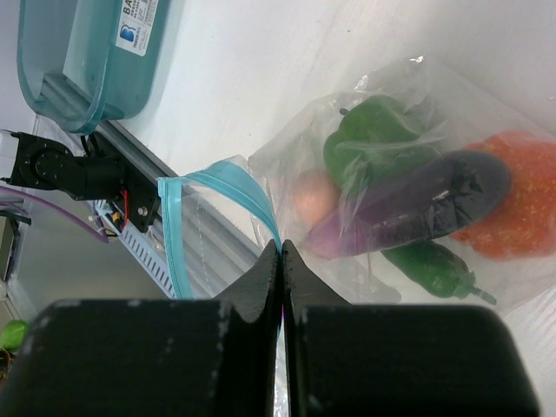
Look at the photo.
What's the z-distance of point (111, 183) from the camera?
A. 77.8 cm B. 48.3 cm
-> B
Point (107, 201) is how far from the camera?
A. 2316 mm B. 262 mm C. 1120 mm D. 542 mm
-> D
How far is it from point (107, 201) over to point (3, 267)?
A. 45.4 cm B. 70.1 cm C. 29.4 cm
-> A
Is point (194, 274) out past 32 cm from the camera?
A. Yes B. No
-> A
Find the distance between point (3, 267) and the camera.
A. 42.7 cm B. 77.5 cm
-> B
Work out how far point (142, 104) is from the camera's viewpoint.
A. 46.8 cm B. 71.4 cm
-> A
